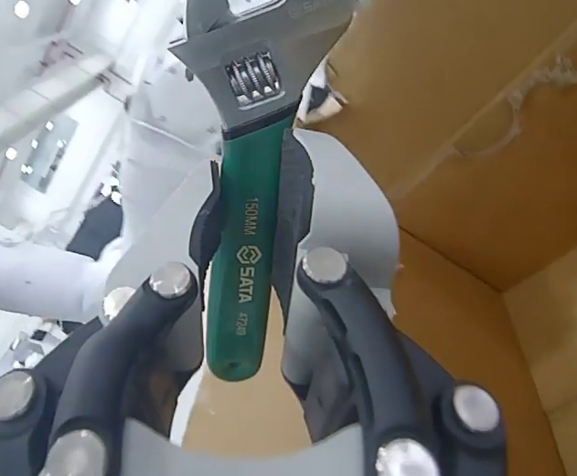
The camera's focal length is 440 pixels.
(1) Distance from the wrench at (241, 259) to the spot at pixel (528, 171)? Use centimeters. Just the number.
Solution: 27.1
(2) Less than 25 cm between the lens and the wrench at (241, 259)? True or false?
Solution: true
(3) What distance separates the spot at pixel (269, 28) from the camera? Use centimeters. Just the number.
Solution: 10.6
